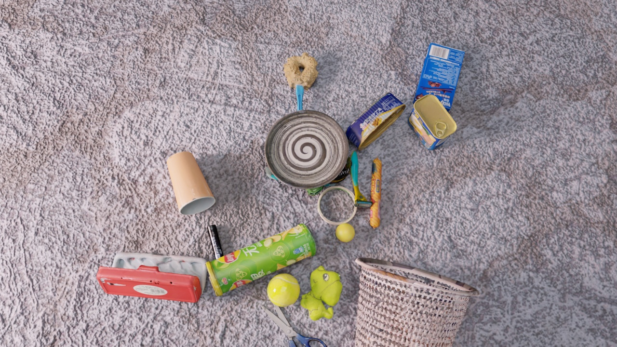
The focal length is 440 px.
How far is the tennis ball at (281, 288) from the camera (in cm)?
88.7
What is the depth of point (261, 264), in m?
0.854
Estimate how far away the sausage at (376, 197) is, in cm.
96.4
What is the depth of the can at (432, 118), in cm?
97.5
